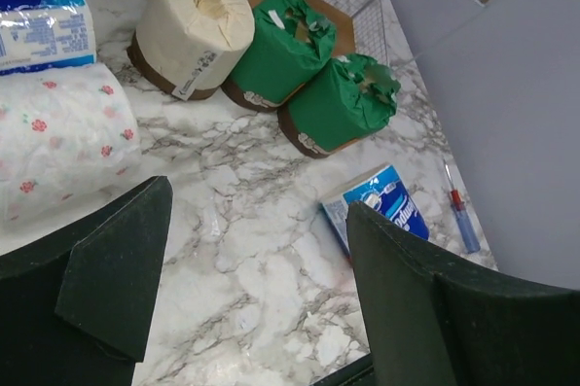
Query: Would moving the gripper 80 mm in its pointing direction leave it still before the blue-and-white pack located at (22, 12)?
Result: yes
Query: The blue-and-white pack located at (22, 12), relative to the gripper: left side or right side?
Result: left
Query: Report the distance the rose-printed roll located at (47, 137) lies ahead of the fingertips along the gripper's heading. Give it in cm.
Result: 11.0 cm
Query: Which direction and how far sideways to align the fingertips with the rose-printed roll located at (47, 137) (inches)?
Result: left: 6.2 in
